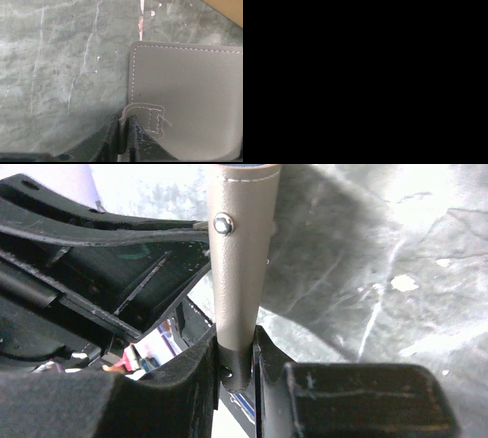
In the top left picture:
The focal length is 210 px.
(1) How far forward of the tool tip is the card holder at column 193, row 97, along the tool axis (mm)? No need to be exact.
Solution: 6 millimeters.
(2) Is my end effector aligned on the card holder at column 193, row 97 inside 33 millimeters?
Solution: No.
